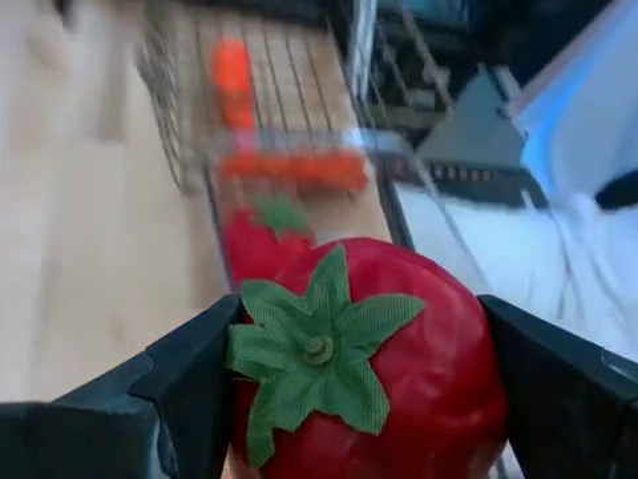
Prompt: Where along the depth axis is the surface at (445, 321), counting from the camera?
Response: Around 8.3 centimetres.

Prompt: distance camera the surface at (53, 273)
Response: Depth: 28.6 centimetres.

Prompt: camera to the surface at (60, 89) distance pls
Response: Around 36.6 centimetres.

